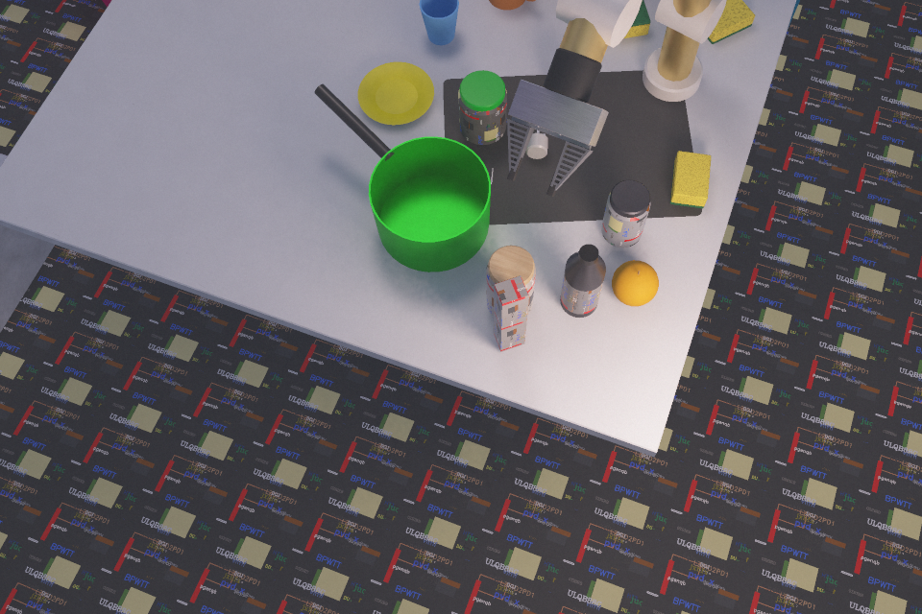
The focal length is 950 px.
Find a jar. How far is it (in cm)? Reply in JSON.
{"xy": [482, 107], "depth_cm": 160.7}
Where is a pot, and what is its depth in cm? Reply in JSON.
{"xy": [424, 196], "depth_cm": 166.6}
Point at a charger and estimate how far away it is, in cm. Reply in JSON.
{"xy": [538, 146], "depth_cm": 165.7}
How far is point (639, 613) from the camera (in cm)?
204.9
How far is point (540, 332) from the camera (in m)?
1.560
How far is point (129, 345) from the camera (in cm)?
233.7
